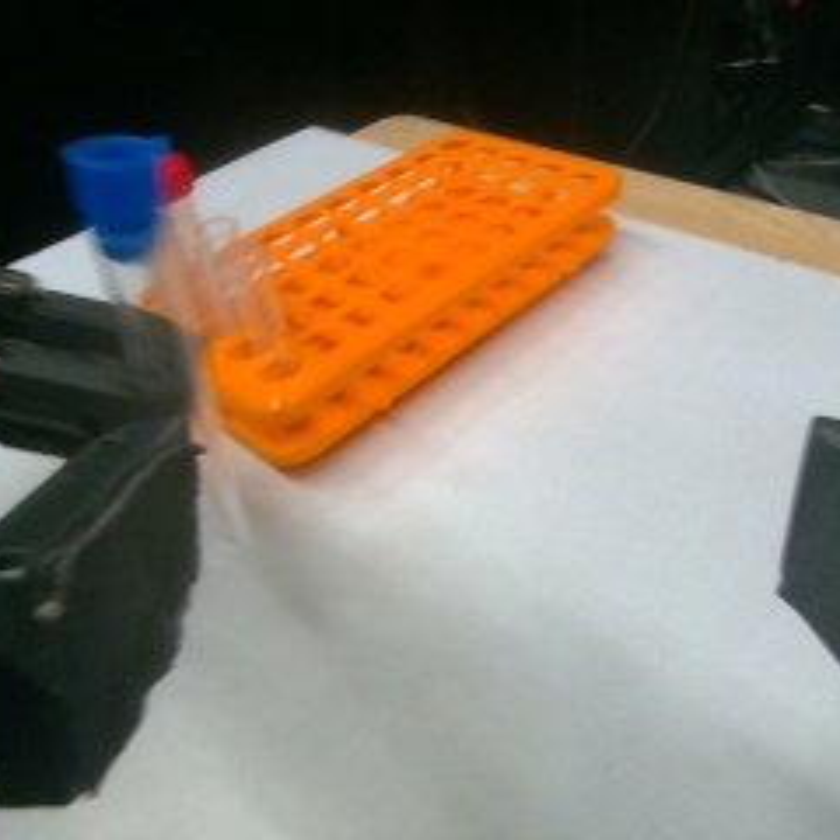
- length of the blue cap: 2.2 cm
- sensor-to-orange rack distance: 35.9 cm
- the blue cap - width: 1.5 cm
